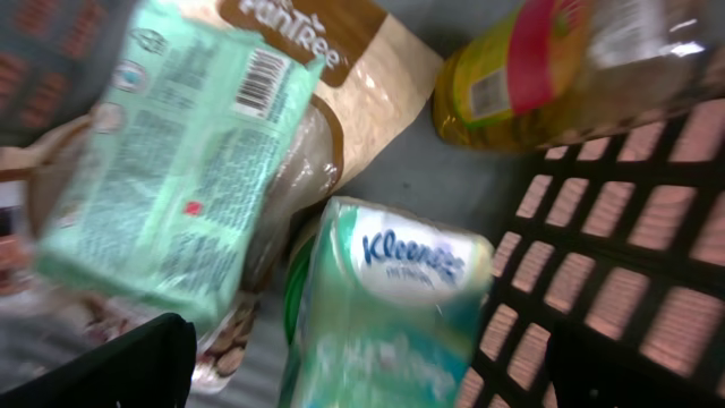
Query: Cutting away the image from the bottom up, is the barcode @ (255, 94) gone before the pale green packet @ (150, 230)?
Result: no
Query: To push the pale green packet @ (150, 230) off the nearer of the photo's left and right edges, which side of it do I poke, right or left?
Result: right
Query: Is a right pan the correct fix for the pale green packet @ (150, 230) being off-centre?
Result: no
